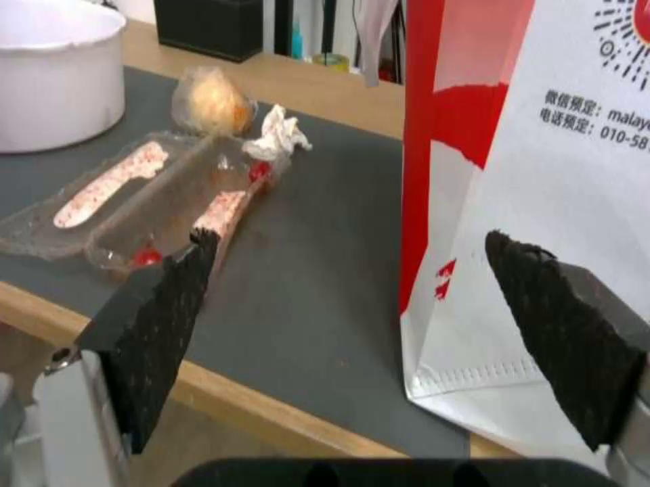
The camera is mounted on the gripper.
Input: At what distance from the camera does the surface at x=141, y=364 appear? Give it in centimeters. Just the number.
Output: 7.7
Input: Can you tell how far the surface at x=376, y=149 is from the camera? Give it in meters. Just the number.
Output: 0.502
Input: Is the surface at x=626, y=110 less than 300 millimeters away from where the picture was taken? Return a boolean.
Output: True
